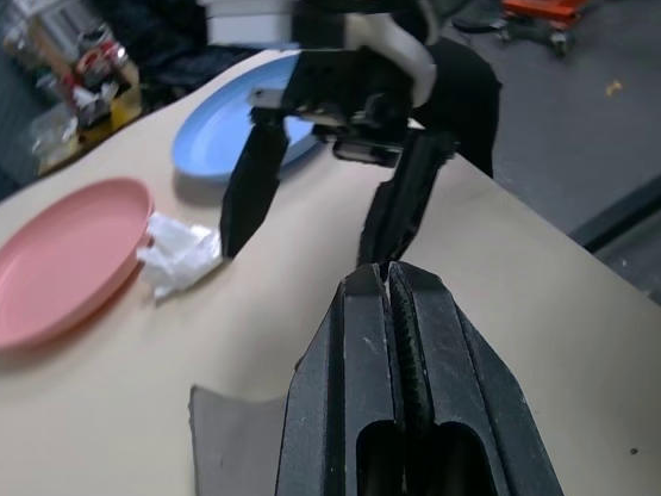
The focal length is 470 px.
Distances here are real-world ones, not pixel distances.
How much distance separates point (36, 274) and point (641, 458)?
1.633 ft

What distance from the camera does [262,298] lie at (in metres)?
0.325

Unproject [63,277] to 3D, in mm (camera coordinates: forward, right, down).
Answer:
(434, -247, 27)

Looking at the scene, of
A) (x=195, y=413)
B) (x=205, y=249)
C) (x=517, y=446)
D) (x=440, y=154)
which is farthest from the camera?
(x=205, y=249)

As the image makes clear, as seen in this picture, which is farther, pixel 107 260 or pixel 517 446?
pixel 107 260

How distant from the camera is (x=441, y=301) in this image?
0.256 feet

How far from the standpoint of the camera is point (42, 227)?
51.4 centimetres

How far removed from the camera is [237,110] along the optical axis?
0.532m

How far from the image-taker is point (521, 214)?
29.0cm

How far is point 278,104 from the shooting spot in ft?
0.720

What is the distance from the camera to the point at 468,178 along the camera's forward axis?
1.078ft

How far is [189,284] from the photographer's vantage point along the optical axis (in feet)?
1.183

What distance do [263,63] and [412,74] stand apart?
0.458 meters

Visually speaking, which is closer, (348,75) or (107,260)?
(348,75)

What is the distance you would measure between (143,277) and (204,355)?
97 mm

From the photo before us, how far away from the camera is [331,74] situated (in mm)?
203

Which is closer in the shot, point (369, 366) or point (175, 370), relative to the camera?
point (369, 366)

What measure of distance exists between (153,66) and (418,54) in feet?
2.952

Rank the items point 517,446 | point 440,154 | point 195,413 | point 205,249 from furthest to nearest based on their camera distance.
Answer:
point 205,249 > point 195,413 > point 440,154 > point 517,446

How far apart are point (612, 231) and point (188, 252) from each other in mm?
824

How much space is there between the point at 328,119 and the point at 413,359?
16.4cm

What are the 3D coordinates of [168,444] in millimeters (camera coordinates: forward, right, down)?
(273, -94, 114)

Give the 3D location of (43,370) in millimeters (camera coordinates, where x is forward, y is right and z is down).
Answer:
(363, -222, 95)
